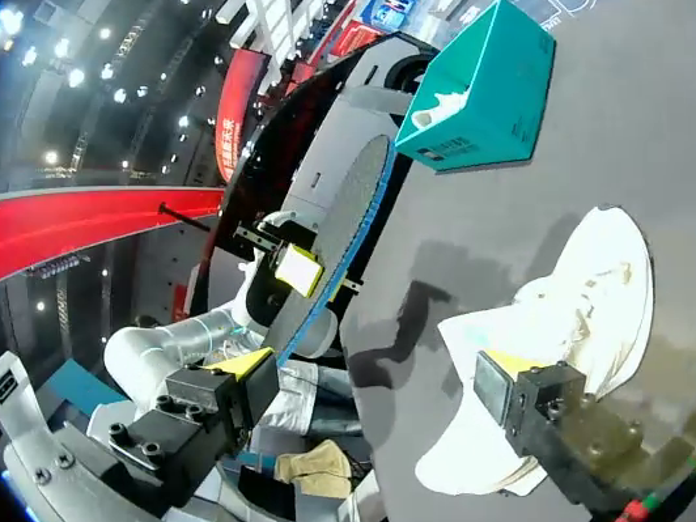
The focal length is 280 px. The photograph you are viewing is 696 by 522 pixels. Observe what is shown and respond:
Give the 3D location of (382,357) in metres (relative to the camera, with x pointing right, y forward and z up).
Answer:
(0.075, 0.596, -0.219)

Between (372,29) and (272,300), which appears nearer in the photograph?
(272,300)

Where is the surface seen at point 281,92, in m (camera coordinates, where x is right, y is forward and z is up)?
(-1.694, 5.677, 4.026)

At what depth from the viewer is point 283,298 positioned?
0.275m

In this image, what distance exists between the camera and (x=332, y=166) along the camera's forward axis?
2.507 metres

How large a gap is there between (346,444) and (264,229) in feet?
5.201

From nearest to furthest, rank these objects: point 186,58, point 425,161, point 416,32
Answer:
point 425,161, point 416,32, point 186,58

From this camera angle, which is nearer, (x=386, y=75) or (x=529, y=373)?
(x=529, y=373)

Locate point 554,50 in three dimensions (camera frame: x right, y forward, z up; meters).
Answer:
(0.372, 0.293, 0.399)

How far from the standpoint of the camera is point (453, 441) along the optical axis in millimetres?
194

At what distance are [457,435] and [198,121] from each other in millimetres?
7320

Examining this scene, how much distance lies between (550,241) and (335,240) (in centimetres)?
26.4

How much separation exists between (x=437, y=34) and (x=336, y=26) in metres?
3.418

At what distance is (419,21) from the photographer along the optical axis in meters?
3.664

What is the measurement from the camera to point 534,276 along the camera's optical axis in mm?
278

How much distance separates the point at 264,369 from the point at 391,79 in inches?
115.81

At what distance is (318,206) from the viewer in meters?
2.580

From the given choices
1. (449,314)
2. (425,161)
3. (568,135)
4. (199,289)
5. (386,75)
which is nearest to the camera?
(568,135)

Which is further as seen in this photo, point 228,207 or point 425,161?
point 228,207

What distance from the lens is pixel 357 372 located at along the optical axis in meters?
0.706

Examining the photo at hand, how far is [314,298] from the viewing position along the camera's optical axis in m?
0.157

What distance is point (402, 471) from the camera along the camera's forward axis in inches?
13.79

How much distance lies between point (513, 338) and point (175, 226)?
23.755 ft
